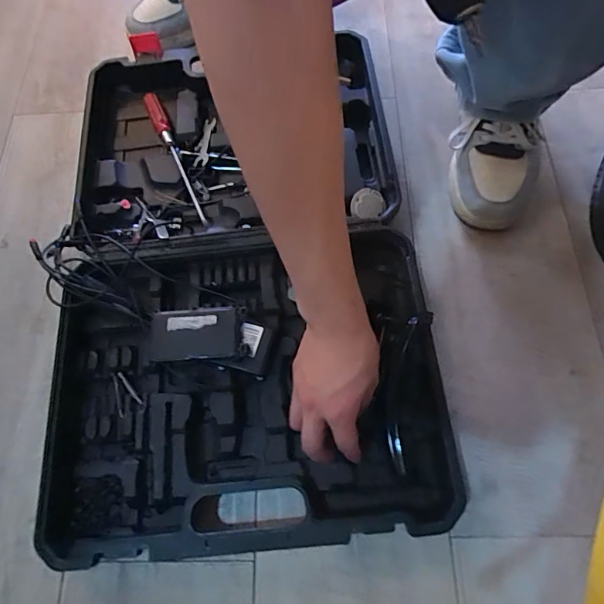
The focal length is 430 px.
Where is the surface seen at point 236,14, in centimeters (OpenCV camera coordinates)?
(-3.4, -15.1, 22.8)

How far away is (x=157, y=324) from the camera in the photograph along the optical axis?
1.569ft

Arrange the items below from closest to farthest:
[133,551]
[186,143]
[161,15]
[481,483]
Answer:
1. [133,551]
2. [481,483]
3. [186,143]
4. [161,15]

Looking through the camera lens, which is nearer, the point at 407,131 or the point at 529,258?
the point at 529,258

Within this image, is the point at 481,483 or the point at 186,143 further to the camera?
the point at 186,143

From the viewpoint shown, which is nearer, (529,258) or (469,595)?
(469,595)

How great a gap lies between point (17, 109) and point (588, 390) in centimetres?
87.3

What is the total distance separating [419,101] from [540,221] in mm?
248

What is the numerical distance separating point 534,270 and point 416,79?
338mm

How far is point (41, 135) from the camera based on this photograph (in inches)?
25.51

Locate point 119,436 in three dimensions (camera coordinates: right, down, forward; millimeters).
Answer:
(-199, 147, 474)

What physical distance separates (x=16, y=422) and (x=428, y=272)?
518 mm

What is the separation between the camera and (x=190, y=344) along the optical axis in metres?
0.467

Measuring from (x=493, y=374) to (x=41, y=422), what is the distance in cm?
52.1

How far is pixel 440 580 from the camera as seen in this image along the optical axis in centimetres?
42.8

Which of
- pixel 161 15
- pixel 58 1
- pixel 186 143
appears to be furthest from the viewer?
pixel 58 1

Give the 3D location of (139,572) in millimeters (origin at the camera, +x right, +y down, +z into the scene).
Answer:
(-165, 274, 441)

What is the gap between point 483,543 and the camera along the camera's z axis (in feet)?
1.434

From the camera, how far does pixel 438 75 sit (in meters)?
0.648

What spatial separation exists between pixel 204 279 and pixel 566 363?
0.433m

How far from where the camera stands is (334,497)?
443 mm

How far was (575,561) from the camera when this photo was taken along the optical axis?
421mm

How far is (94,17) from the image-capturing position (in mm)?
751
